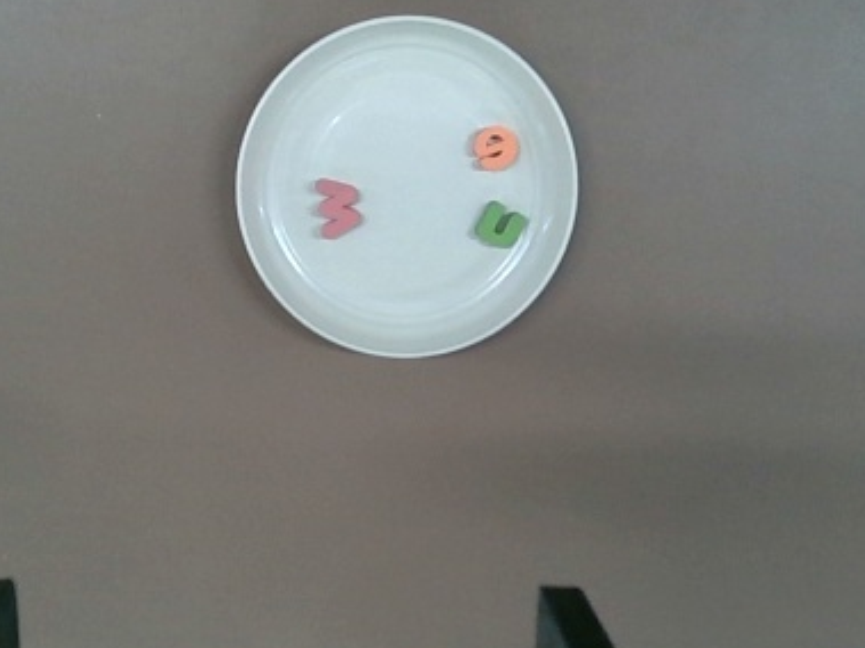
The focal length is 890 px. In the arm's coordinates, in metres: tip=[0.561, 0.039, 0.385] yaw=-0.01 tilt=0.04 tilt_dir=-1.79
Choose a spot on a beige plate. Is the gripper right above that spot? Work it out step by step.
Beige plate: at (407, 293)
Going straight down, the gripper lands at: (324, 285)
Offset right in the image ≈ 0.051 m
Offset up in the image ≈ -0.005 m
Image right, in the arm's axes = (cos(yaw), sin(yaw)) = (cos(-0.01), sin(-0.01)) = (1.000, -0.010)
Image up, in the arm's axes = (-sin(yaw), cos(yaw)) = (0.010, 1.000)
Move = offset right × image right + offset up × image up = 0.051 × (1.000, -0.010) + (-0.005) × (0.010, 1.000) = (0.051, -0.006) m
New position = tip + move = (0.561, 0.039) + (0.051, -0.006) = (0.612, 0.033) m
Length of the move = √(0.051² + (-0.006)²) = 0.051 m
Lined up (within 0.02 m)? 0.051 ≥ 0.02, so no
